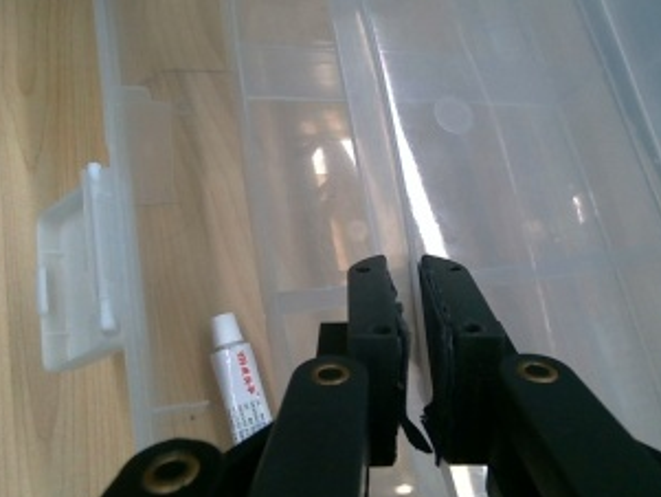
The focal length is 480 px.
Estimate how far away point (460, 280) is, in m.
0.10
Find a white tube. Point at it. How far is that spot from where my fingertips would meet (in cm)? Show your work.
Where the fingertips would meet: at (401, 289), depth ≈ 11.2 cm
White tube: at (233, 355), depth ≈ 23.8 cm
Forward = object depth - fingertip depth = 23.8 - 11.2 = 12.6 cm
Right of the fingertips ≈ -7.3 cm
Down from the fingertips ≈ 4.0 cm
Straight-line distance = √(forward² + right² + down²) = √(12.6² + (-7.3)² + 4.0²) = 15.1 cm
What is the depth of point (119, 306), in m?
0.16
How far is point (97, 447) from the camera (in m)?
0.23
